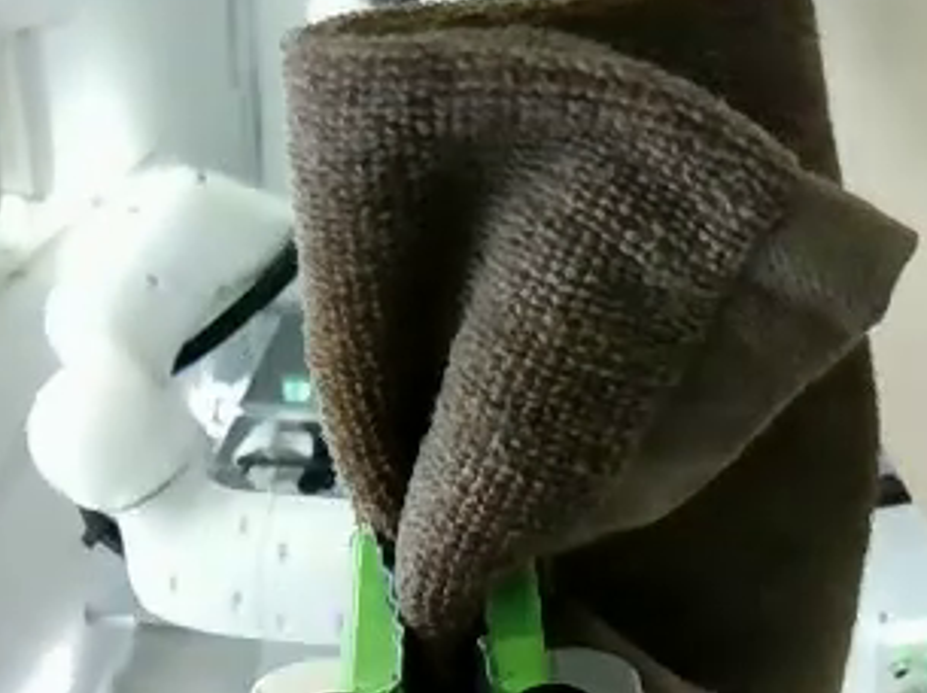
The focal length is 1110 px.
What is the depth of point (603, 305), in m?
0.115
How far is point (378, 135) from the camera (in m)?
0.121
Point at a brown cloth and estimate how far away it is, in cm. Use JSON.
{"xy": [594, 275], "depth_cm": 11.5}
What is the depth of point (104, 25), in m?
3.969
